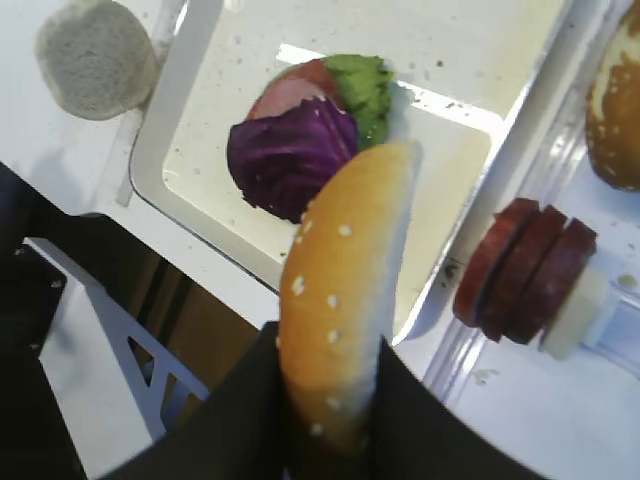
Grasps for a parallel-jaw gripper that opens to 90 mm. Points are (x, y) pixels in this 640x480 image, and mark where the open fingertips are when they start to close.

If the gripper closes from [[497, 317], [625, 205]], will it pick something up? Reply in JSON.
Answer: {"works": false, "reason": "finger_hits_object"}

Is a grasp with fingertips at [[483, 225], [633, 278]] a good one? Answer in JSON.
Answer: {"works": true}

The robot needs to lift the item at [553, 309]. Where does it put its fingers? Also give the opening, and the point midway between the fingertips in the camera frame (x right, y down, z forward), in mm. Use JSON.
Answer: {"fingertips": [[493, 189], [589, 371]], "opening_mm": 90, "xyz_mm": [99, 23, 224]}

